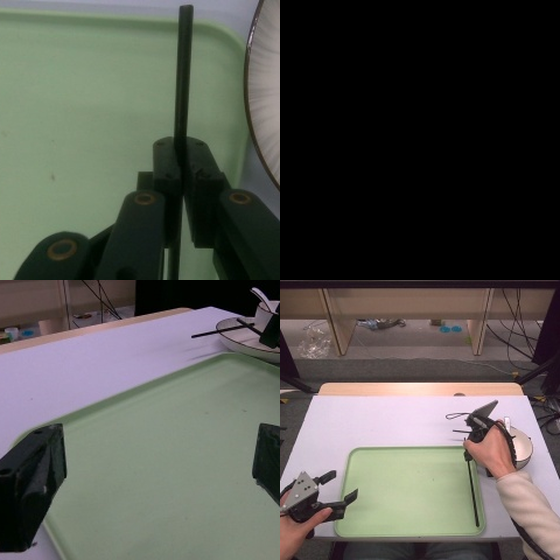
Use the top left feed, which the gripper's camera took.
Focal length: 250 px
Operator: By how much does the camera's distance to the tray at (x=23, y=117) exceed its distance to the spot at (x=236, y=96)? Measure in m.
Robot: 0.049
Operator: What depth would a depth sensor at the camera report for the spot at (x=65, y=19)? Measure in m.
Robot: 0.163
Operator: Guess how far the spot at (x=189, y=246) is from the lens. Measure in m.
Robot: 0.168
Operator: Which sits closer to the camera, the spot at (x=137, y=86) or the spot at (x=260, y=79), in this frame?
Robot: spot at (x=260, y=79)
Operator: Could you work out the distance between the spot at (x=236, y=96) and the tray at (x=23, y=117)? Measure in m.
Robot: 0.147
